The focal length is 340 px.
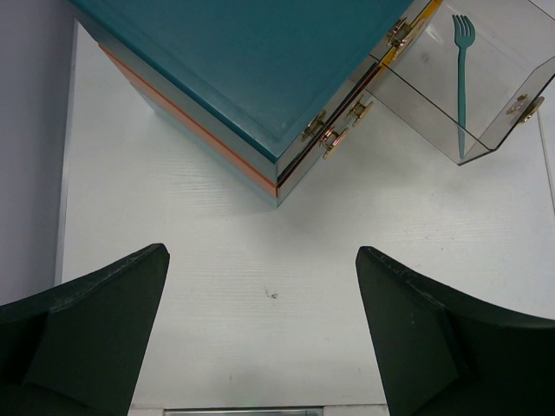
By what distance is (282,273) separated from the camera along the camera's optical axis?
44.7cm

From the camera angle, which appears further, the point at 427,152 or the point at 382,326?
the point at 427,152

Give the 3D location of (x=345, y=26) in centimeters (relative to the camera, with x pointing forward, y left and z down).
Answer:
(24.2, -5.1, -13.5)

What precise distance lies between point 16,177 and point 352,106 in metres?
0.42

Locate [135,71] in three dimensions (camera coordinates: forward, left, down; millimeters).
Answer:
(299, 123, -127)

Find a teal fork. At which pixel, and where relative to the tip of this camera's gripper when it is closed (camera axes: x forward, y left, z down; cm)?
(460, 79), offset (33.4, -27.4, -21.1)

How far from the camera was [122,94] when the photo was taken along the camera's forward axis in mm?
489

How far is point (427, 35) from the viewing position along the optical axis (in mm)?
496

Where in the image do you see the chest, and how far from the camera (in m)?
(252, 52), 0.239 m

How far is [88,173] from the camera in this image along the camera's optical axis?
18.60 inches

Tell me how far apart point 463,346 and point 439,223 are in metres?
0.43

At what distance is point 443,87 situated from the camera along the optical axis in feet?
1.58

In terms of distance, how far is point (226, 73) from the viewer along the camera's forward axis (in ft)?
0.78

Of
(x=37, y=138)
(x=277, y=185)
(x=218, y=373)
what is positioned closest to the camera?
(x=277, y=185)

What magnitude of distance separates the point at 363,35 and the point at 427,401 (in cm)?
23.6

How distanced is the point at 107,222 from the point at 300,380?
1.085ft

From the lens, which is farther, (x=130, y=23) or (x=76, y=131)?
(x=76, y=131)

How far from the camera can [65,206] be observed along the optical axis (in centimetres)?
46.6

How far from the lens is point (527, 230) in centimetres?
45.0
